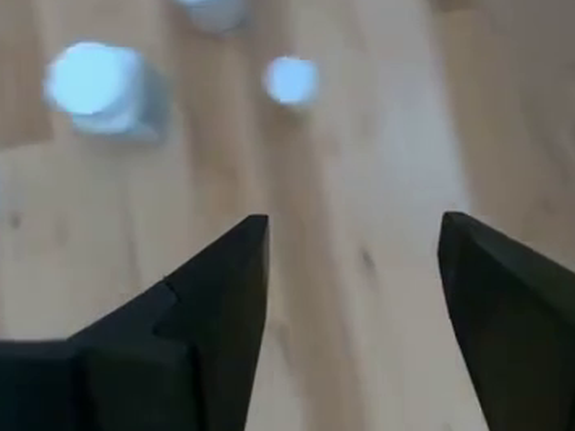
Suppose two copies of the tiny white-capped bottle located at (102, 86) slid sideways at the same speed in opposite directions. Which way, left or right, is the one that exits the photo last going?
=> right
If you cut out the pale round cap located at (290, 76) and the tiny white-capped bottle located at (102, 86) and pasted them in a row reversing their left-to-right order, which would be leftmost, the pale round cap located at (290, 76) or the tiny white-capped bottle located at (102, 86)?
=> the pale round cap
